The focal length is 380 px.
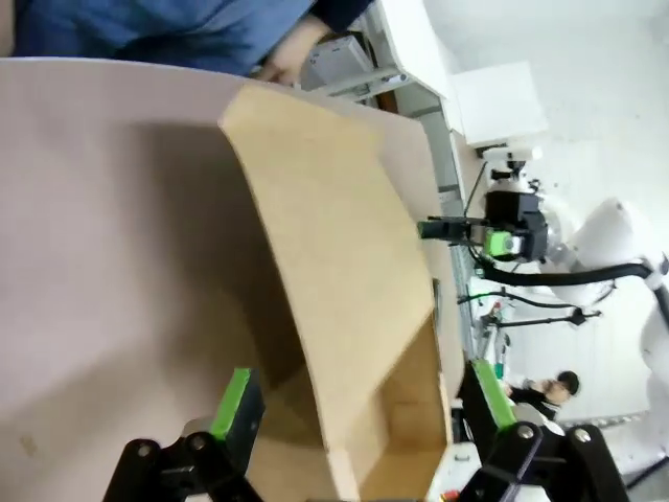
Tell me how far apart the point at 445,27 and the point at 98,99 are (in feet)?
9.270

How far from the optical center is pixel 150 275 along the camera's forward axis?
207 mm

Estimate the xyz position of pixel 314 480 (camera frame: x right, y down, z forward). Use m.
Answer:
(-0.013, 0.135, 0.202)

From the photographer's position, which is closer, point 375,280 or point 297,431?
point 297,431

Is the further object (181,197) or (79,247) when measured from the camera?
(181,197)

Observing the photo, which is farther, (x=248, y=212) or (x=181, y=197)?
(x=248, y=212)

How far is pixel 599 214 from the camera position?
0.446 meters

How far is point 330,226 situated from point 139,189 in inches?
4.72

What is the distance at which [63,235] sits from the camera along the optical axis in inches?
6.32

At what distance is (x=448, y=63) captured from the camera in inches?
69.65

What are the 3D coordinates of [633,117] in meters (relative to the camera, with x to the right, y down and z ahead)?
(2.268, -1.055, 2.092)

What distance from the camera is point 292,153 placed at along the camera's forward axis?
0.214 metres

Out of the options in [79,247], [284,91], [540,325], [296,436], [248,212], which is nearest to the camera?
[79,247]

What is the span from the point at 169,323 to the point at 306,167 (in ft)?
0.415

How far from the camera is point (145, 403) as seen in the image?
0.189m

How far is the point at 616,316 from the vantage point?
8.633 ft

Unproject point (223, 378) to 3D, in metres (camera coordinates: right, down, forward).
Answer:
(-0.078, 0.084, 0.245)

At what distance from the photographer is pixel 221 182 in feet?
0.880

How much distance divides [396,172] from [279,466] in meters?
0.481

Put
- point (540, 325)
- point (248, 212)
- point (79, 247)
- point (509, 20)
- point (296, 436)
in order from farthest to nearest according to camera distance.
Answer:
point (540, 325)
point (509, 20)
point (248, 212)
point (296, 436)
point (79, 247)

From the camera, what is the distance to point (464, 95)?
173.2 cm

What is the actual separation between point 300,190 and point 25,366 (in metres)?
0.174

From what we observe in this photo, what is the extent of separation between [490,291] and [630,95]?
2.069 meters
